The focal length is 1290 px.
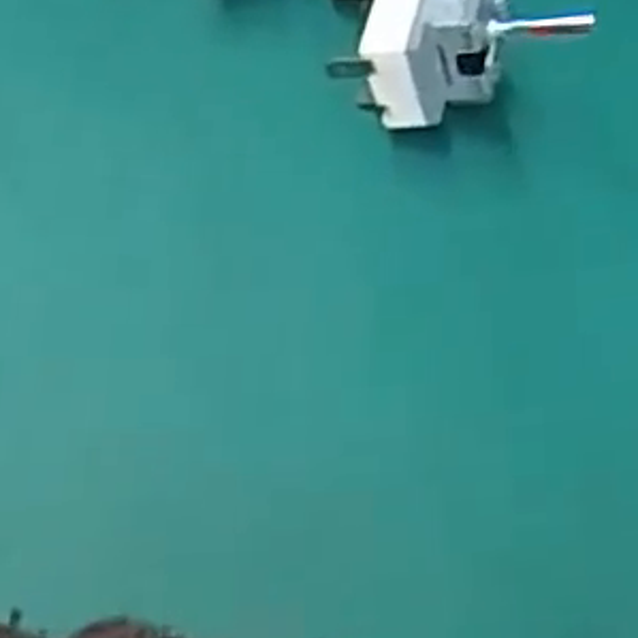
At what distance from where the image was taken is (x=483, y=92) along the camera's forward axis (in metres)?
0.340

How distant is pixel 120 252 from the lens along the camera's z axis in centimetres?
39.0

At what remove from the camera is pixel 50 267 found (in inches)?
15.59

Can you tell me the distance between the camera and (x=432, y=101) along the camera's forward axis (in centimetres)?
34.2

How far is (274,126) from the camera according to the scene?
0.369 m

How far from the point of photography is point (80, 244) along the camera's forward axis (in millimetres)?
393

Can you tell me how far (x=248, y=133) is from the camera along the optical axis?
373 mm
